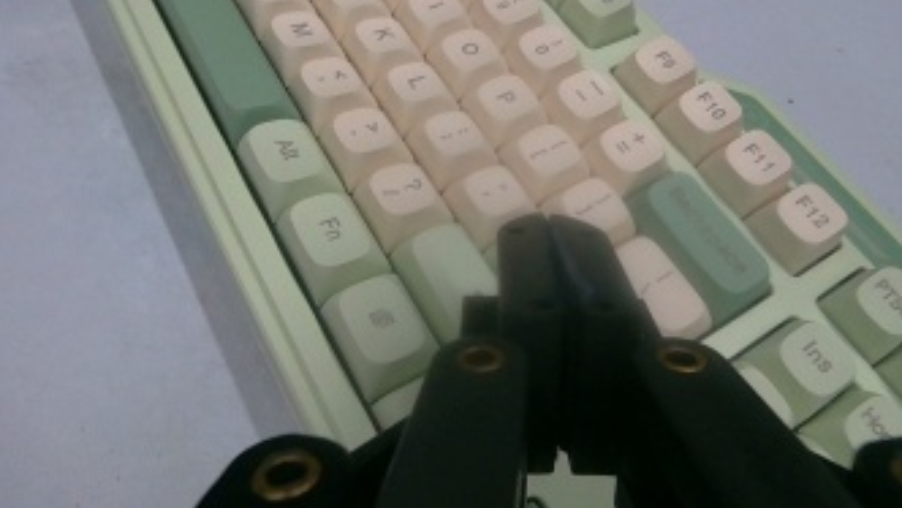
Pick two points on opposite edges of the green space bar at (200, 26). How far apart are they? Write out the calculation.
Actual size ≈ 1.7 cm
Edges: (177, 40), (236, 7)
Apparent size = sqrt((236 - 177)^2 + (40 - 7)^2) = 68 px
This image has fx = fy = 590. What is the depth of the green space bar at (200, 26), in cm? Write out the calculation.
Depth = focal length * actual size / apparent size = 590 * 1.7 / 68 = 14.8 cm
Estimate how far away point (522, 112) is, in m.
0.151
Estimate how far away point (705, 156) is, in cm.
15.4
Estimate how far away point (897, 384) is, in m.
0.131
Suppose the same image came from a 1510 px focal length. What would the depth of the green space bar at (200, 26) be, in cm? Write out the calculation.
Depth = focal length * actual size / apparent size = 1510 * 1.7 / 68 = 37.8 cm
